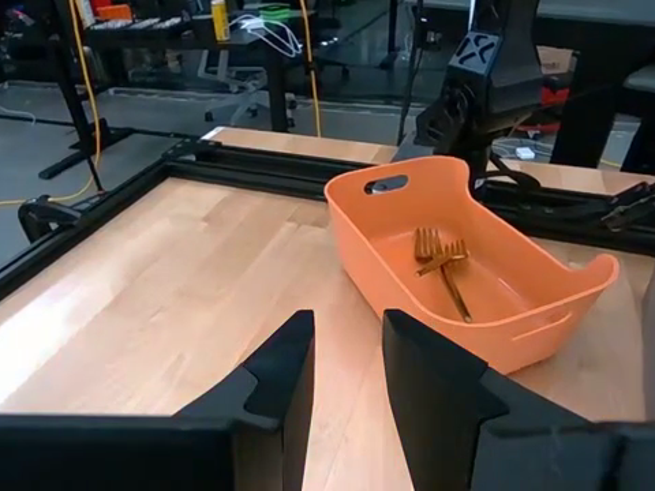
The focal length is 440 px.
How far into the scene is the orange bin at pixel (506, 292), counting from the camera?
A. 15.0 inches
B. 28.1 inches
Answer: A
What distance separates pixel (621, 109) from the camera?
A. 27.0 inches
B. 7.3 inches
C. 14.0 inches
Answer: A
Checking: how far is pixel (221, 179) from my camera right now?
A. 8.6 inches
B. 13.7 inches
C. 5.4 inches
D. 21.8 inches
Answer: D
What's the range from the camera to pixel (109, 366)?
A. 8.0 inches
B. 12.9 inches
C. 20.6 inches
D. 32.9 inches
Answer: B
does pixel (48, 89) sit further than 200 inches away from the lens
A. No
B. Yes
Answer: A
Tell me how far into the scene pixel (291, 115) sits, measured from the camera.
A. 53.7 inches
B. 81.1 inches
C. 122.4 inches
Answer: C
